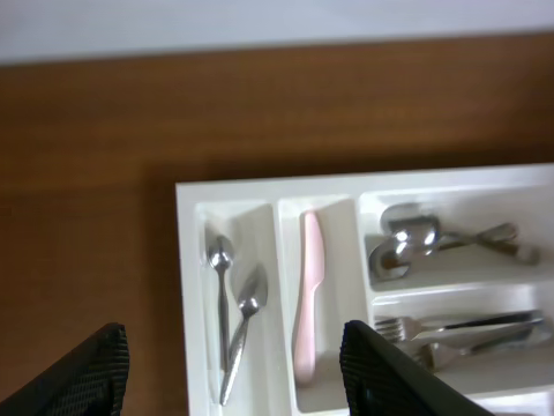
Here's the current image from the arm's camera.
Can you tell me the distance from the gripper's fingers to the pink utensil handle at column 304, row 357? 32 cm in a straight line.
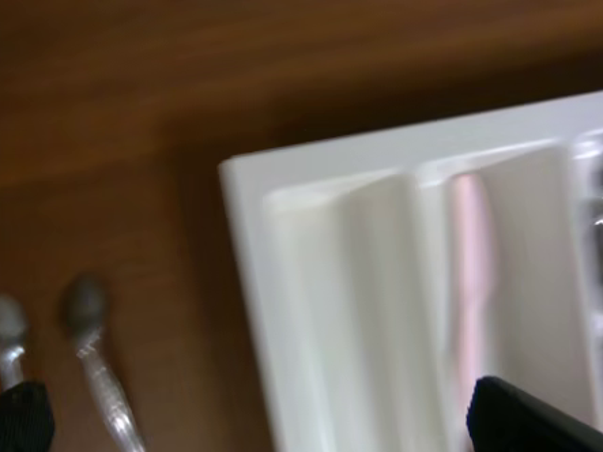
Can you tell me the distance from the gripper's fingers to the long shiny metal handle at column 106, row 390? 22 cm in a straight line.
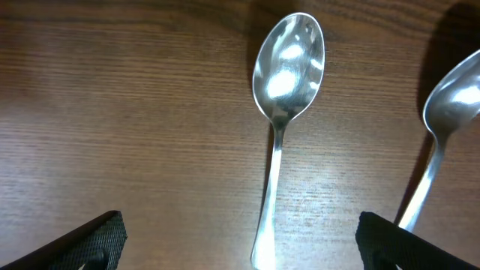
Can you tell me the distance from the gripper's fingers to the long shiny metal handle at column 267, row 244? 12 cm in a straight line.
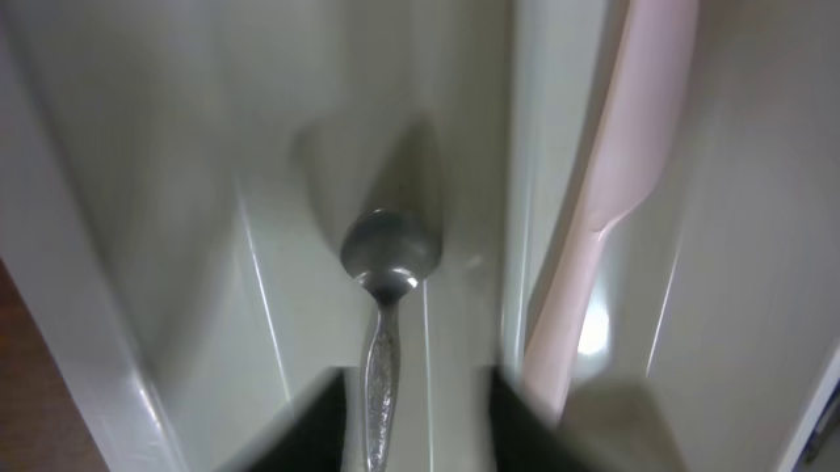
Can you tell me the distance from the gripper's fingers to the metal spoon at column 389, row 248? 4 cm in a straight line.
